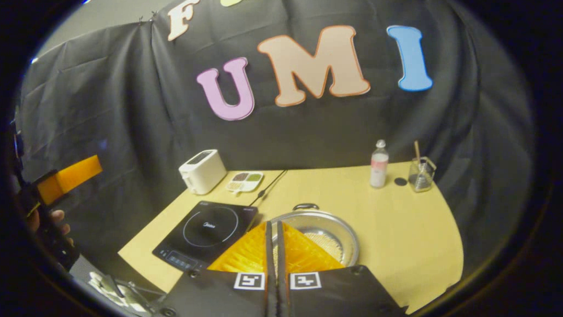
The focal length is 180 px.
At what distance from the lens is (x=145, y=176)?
2.950 feet

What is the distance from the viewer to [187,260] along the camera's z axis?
349 millimetres

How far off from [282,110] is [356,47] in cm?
42.7

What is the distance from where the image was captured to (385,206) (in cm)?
48.8

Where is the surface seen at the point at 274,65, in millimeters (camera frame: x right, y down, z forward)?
(-22, -412, 599)

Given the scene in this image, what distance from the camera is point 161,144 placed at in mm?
835

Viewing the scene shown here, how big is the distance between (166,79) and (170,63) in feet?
0.322

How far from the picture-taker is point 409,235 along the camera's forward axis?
0.350 m

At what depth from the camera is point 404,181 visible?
0.568 metres

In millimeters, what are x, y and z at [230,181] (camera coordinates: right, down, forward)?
(-241, 126, 805)

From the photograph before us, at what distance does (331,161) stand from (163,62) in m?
1.008

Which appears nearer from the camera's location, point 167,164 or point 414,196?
point 414,196

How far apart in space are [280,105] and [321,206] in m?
0.464

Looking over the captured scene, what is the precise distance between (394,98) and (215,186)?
2.998ft

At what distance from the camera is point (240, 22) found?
0.526m

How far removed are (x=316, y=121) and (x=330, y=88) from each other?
162mm

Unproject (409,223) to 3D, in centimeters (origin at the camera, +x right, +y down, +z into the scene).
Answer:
(38.4, 22.2, 38.8)

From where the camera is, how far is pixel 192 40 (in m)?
0.572

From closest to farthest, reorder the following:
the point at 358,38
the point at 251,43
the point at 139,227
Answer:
the point at 358,38 < the point at 251,43 < the point at 139,227

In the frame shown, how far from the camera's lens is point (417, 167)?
49.5 centimetres

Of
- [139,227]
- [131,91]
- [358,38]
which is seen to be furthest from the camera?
[139,227]
